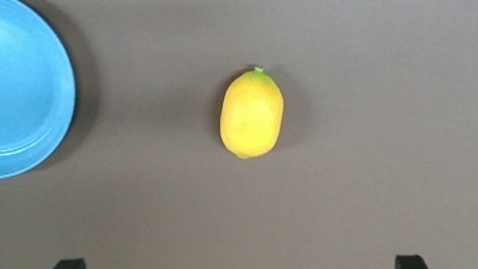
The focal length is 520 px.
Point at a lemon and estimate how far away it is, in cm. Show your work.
Pixel: (251, 115)
Opposite edges: (244, 156), (259, 67)
Span in the image = √((259 - 244)² + (156 - 67)²) = 90 px
Physical span ≈ 8.8 cm
Distance from the camera = focal length × physical span / span in the image = 520 × 8.8 / 90 = 50.8 cm
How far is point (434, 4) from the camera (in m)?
0.528
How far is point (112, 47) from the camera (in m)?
0.538
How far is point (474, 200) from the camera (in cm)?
57.4
